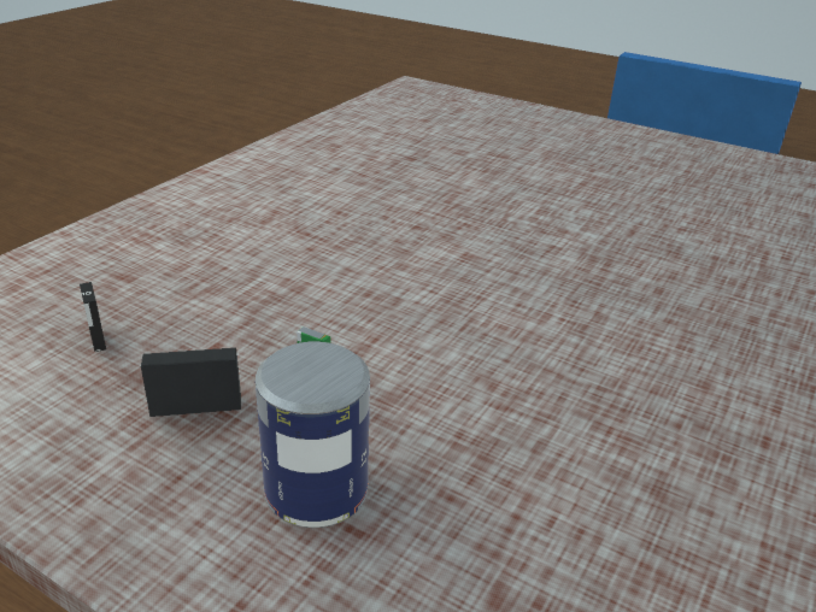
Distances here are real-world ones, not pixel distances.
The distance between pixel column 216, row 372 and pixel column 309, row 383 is 15 centimetres.
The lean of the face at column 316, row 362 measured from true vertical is 90 degrees.
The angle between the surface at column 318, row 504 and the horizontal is 90 degrees.
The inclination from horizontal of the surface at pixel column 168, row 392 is 90 degrees.
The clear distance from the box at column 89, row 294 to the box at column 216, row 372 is 9 centimetres.
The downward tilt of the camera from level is 33 degrees.
